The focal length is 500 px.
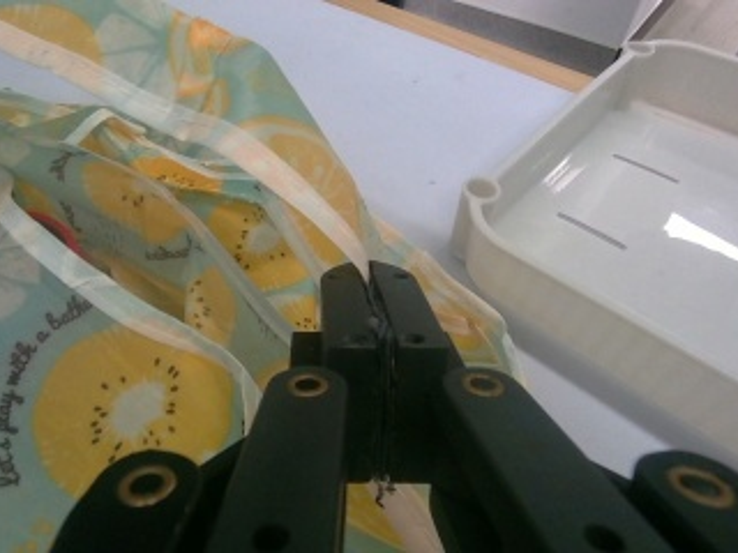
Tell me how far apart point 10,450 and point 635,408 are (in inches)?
8.19

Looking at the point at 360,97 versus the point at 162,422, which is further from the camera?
the point at 360,97

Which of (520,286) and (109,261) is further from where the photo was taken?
(520,286)

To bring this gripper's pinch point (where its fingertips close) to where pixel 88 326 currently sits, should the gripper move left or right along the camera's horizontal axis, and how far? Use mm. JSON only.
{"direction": "left", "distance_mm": 72}

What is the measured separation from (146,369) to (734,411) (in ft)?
0.609

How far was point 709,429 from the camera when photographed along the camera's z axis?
0.188m

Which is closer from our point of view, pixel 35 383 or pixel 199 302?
pixel 35 383

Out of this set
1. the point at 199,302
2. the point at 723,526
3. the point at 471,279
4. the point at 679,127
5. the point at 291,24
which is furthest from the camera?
the point at 291,24

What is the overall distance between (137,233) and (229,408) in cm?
7.7

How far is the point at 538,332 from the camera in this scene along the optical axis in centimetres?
22.0

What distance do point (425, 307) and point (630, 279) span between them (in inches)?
7.28

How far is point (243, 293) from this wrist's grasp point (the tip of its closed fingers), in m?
0.055

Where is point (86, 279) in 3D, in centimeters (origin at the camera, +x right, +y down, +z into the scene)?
(-7.1, 0.1, 12.0)

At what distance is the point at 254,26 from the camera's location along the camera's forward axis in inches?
15.04

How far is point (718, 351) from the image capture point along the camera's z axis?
0.221m

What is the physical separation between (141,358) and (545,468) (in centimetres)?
10.5

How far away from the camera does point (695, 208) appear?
27.1cm

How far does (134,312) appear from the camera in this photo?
0.122m

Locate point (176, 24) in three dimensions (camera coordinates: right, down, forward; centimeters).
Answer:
(-6.4, -8.4, 16.1)

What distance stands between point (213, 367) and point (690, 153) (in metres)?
0.295

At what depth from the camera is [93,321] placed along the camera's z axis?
0.125m

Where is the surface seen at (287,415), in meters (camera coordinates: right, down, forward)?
(-0.011, 0.018, 0.064)

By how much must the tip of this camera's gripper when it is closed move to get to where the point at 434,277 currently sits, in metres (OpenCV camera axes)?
(0.028, -0.006, 0.093)

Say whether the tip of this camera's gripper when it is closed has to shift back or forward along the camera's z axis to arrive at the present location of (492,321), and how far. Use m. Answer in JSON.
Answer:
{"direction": "forward", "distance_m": 0.077}

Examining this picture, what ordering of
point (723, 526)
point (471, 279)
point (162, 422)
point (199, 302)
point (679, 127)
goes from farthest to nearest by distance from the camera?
point (679, 127) > point (471, 279) > point (199, 302) > point (162, 422) > point (723, 526)

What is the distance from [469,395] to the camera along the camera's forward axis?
0.071m

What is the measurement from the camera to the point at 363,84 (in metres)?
0.337
